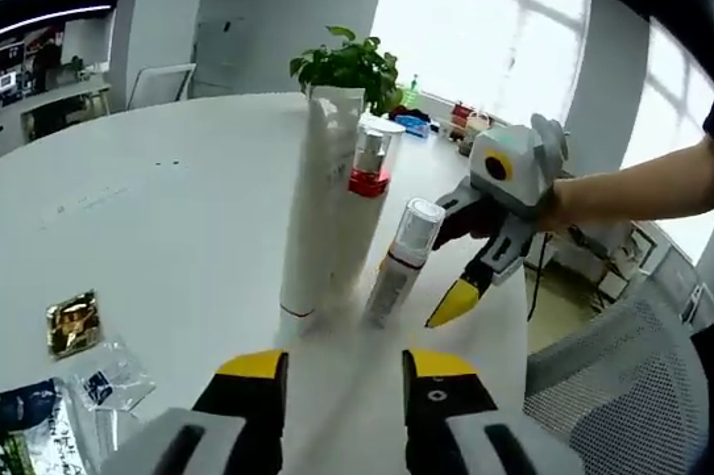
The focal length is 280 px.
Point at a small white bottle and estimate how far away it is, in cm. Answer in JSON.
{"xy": [409, 251], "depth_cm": 19.0}
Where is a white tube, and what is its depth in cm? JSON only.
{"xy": [336, 108], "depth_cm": 12.6}
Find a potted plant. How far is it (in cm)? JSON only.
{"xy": [356, 65], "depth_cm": 75.3}
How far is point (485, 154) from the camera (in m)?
0.201
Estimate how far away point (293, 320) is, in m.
0.203
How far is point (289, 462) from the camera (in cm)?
12.8
